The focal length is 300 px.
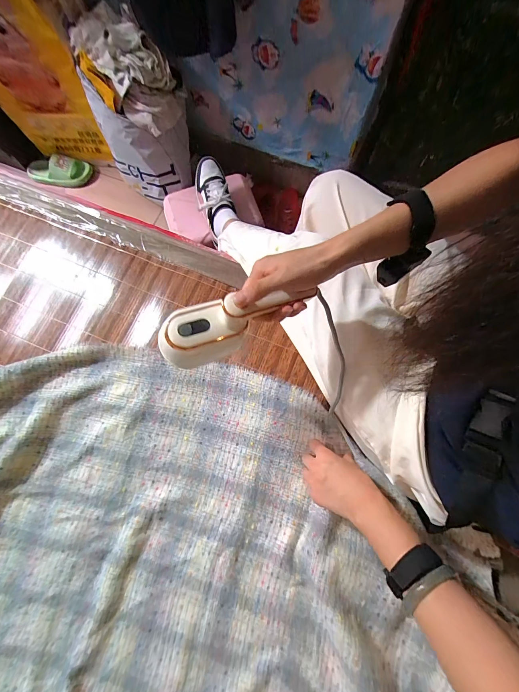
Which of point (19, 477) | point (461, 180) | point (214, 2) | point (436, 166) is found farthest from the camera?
point (436, 166)

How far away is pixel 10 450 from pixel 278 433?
456 millimetres

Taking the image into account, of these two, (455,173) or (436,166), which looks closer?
(455,173)

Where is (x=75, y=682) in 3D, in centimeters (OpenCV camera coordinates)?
(-27.6, 50.7, 43.3)

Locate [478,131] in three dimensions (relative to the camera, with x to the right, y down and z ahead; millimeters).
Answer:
(570, -556, 814)

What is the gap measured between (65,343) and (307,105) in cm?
84.6

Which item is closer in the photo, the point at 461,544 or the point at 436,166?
the point at 461,544

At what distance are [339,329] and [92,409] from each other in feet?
1.50

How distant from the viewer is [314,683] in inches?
16.85

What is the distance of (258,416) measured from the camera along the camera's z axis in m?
0.55

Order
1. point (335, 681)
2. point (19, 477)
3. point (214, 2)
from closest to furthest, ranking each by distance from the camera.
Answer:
point (335, 681) → point (19, 477) → point (214, 2)

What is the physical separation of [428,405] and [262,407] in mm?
273

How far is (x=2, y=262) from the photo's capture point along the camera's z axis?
64.2 centimetres

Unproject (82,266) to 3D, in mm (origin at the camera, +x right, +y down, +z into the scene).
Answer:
(-368, -164, 632)

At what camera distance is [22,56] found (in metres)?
0.85

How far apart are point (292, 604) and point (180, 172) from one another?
118.2 centimetres

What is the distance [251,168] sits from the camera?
1115 millimetres

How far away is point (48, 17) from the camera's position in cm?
79.7

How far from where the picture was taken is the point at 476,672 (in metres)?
0.25

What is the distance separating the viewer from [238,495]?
511 millimetres

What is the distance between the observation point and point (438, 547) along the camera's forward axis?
0.47 m

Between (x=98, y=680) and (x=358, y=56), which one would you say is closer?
(x=98, y=680)

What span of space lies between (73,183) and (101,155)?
5.91 inches
